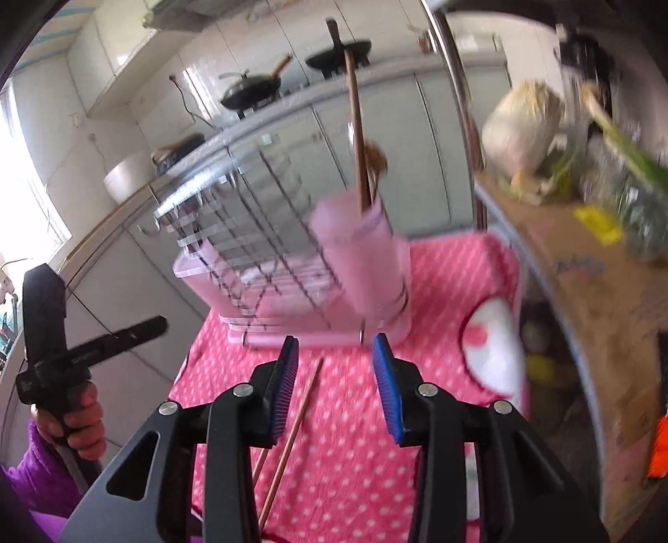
The camera is separated from the spot at 297,376 by 307 mm.
The distance from the camera to the spot at 140,209 is 850 mm.
The picture puts the spot at 213,386 at a depth of 340 mm.
The picture puts the spot at 352,448 at a depth of 218 mm.
